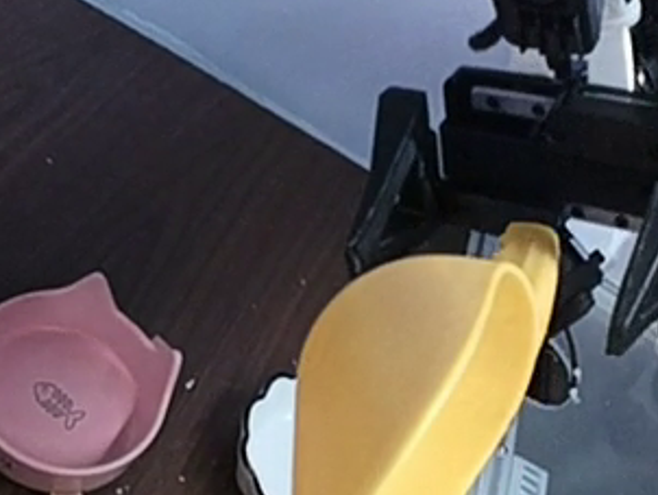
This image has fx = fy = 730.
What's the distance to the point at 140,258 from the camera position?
Roughly 22.6 inches from the viewpoint.
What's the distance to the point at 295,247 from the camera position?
Roughly 26.3 inches from the viewpoint.
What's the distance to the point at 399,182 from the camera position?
Roughly 11.1 inches from the viewpoint.
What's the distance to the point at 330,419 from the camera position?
Roughly 4.4 inches from the viewpoint.
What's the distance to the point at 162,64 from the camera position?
Roughly 30.2 inches from the viewpoint.
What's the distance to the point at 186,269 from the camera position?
Roughly 23.3 inches from the viewpoint.
